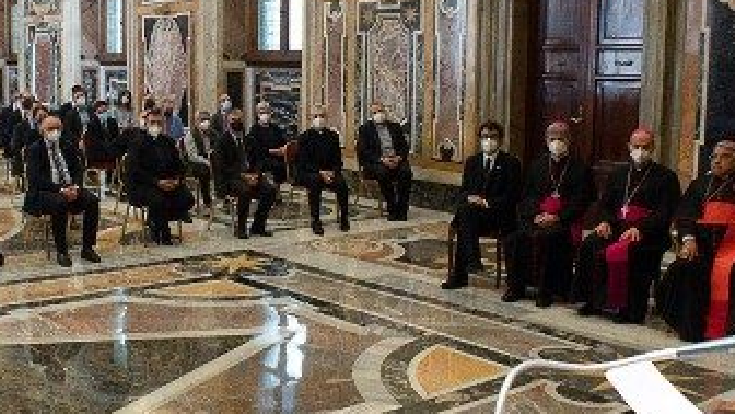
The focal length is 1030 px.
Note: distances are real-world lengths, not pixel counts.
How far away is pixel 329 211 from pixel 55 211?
395cm

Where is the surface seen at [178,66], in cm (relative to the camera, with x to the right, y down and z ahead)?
(-281, -209, 1509)

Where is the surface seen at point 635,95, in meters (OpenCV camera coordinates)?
(2.39, -1.02, 9.96)

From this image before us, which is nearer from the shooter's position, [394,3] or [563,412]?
[563,412]

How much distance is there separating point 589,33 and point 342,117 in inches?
129

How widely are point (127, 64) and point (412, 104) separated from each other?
643cm

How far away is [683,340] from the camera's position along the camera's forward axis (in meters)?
7.10

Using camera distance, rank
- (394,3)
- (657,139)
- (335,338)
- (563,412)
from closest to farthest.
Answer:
(563,412), (335,338), (657,139), (394,3)

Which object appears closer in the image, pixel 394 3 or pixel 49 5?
pixel 394 3

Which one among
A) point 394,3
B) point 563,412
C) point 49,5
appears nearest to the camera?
point 563,412

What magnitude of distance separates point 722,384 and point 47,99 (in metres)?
15.7

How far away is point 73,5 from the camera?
17.5 meters

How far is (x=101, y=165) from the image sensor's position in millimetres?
11869

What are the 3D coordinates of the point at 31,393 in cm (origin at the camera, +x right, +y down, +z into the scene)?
(-182, 102, 539)

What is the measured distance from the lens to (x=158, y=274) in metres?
8.44

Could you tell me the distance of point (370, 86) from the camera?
1219cm

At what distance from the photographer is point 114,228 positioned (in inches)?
413

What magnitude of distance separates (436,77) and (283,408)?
6688 millimetres

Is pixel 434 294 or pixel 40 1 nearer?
pixel 434 294

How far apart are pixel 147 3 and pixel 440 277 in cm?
883

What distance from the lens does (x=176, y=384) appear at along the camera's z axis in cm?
565

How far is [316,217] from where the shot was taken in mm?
10393

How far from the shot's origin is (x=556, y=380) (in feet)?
19.7
